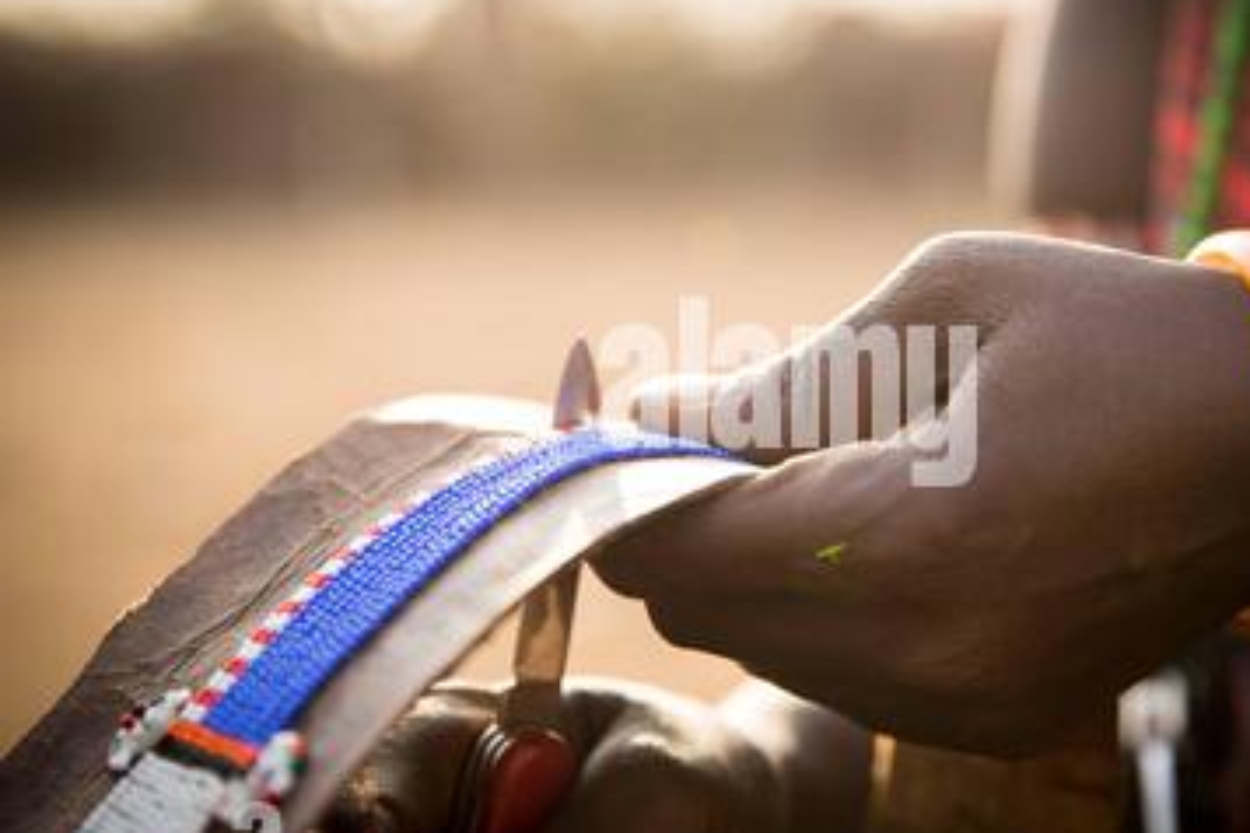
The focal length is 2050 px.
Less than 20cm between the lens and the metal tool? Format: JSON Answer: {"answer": false}
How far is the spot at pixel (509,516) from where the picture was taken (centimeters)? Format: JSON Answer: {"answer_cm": 38.4}
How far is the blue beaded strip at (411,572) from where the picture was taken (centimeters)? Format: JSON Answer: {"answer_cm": 37.3}
